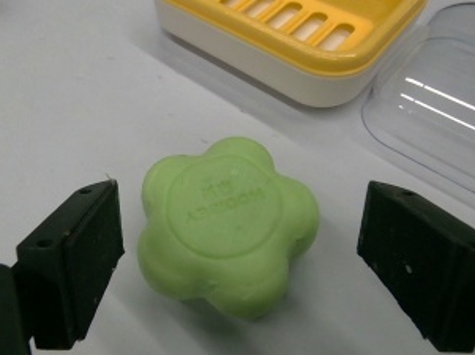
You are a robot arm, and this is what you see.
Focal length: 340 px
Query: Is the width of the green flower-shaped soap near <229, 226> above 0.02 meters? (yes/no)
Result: yes
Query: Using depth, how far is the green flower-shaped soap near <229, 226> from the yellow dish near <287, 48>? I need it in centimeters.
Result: about 9.1 centimeters
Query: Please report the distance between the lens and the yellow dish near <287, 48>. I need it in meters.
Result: about 0.152 meters
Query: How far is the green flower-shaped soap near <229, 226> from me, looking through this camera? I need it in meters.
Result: about 0.109 meters
